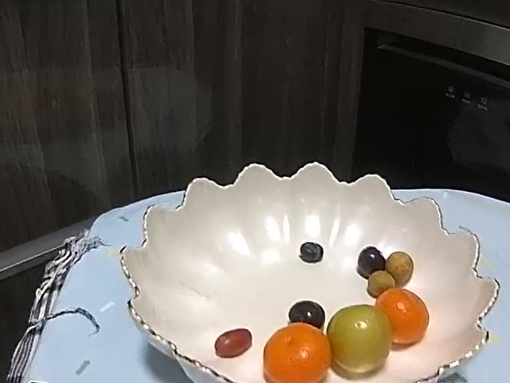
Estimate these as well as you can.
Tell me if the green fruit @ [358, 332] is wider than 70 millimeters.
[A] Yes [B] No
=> [B] No
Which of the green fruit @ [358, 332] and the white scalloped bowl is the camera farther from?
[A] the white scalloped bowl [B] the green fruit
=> [A] the white scalloped bowl
